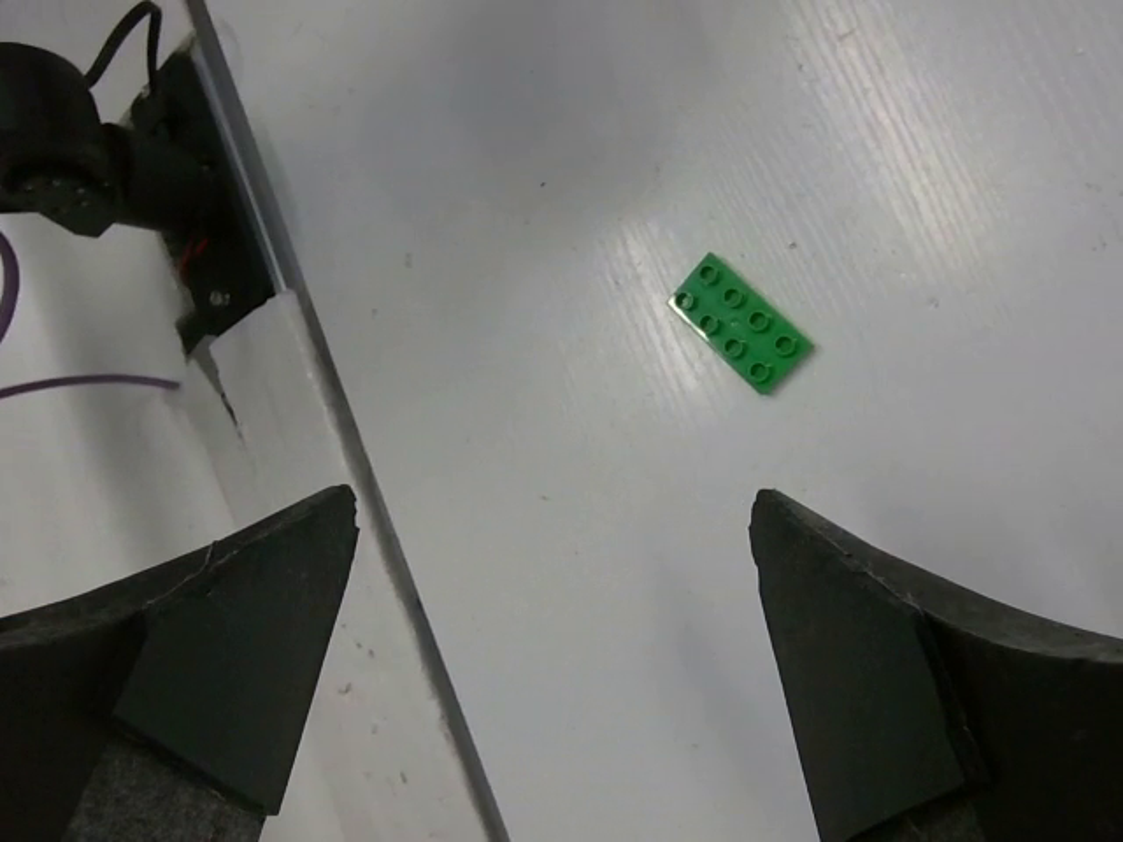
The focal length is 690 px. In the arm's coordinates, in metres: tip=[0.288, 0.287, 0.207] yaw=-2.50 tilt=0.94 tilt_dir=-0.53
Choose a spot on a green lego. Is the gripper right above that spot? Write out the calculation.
Green lego: pixel (723, 307)
Spot straight below the gripper: (762, 445)
Error right in the image ≈ -0.016 m
Error up in the image ≈ 0.063 m
Image right, in the arm's axes = (cos(yaw), sin(yaw)) = (cos(-2.50), sin(-2.50)) = (-0.801, -0.598)
Image up, in the arm's axes = (-sin(yaw), cos(yaw)) = (0.598, -0.801)
Move = error right × image right + error up × image up = -0.016 × (-0.801, -0.598) + 0.063 × (0.598, -0.801) = (0.050, -0.041) m
New position = tip + move = (0.288, 0.287) + (0.050, -0.041) = (0.338, 0.246) m
Distance to move = √(0.050² + (-0.041)²) = 0.065 m
Lined up (within 0.02 m)? 0.065 ≥ 0.02, so no
